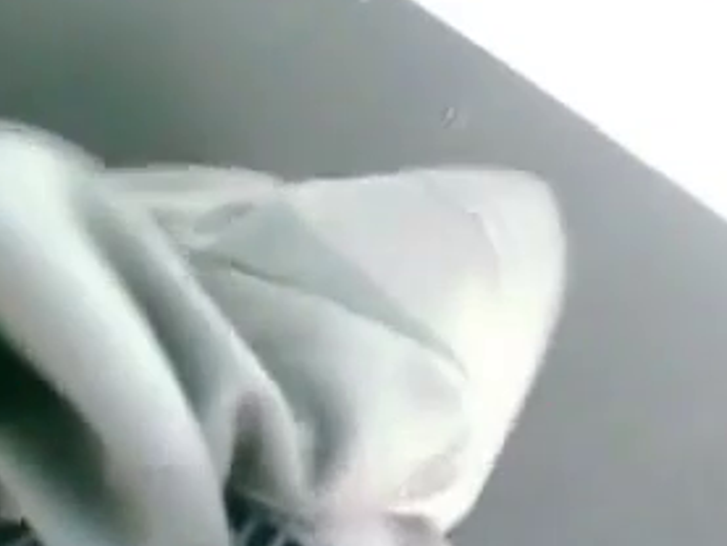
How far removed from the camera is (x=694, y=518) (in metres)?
0.40

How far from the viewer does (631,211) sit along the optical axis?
438 millimetres

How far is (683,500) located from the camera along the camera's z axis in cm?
40.1

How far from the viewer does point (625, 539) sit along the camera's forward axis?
1.273 feet

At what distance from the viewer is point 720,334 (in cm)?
43.3

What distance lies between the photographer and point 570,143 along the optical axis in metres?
0.44

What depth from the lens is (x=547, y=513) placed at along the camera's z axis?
15.07 inches
